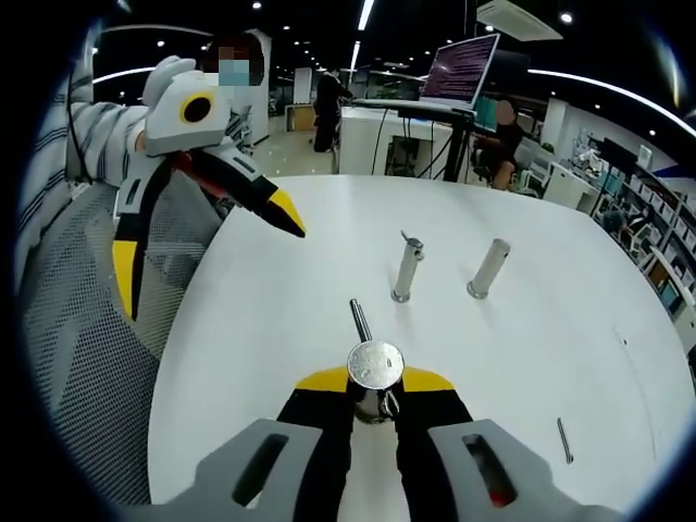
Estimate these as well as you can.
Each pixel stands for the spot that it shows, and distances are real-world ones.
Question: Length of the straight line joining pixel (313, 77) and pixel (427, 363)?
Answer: 594.8 centimeters

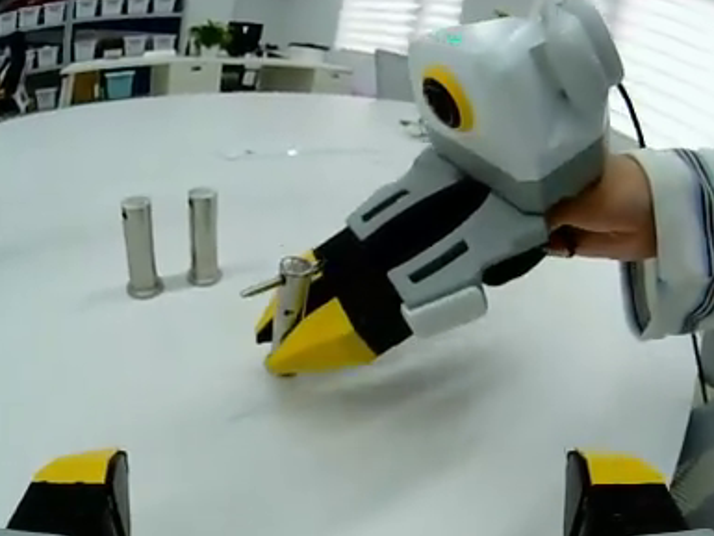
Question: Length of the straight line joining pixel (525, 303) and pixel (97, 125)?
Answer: 74.9 centimeters

